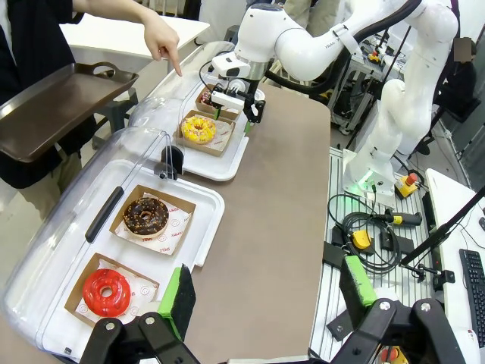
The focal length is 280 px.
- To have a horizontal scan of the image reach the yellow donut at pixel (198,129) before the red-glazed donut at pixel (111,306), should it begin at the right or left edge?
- right
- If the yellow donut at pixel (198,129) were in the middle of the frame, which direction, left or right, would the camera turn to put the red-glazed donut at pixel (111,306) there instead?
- left
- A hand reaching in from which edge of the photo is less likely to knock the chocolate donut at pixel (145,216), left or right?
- right
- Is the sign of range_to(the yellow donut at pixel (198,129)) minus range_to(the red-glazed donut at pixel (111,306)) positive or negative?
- positive
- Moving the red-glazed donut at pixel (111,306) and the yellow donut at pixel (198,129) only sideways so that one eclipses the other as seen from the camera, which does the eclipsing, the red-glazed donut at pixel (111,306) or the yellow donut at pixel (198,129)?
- the red-glazed donut
